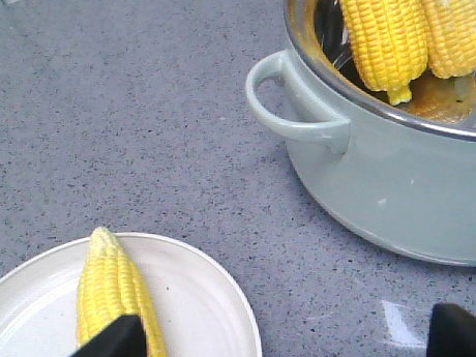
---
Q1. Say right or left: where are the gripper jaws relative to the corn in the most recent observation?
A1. left

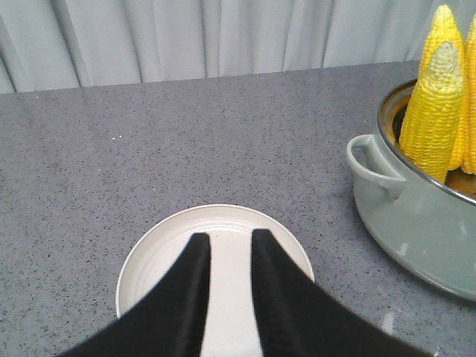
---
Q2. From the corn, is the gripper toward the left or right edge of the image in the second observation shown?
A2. left

